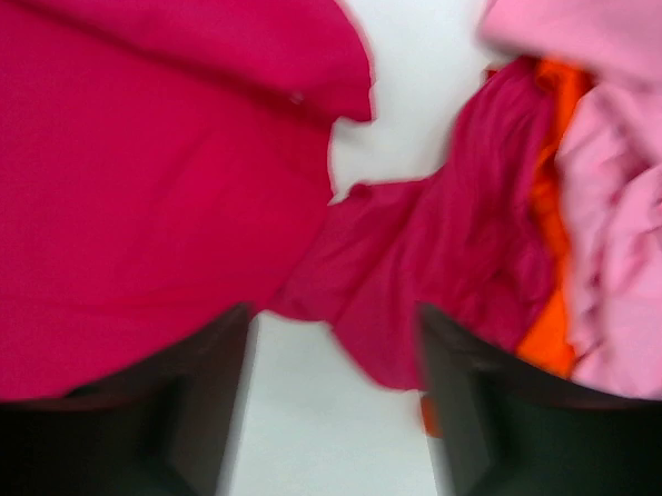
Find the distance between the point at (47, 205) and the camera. 27.8 centimeters.
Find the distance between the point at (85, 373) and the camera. 29.6 centimeters.
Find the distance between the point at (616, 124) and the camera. 34.5 centimeters.
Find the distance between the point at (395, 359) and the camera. 36.9 centimeters.
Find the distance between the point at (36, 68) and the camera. 27.2 centimeters.
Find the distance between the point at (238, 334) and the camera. 12.5 centimeters.
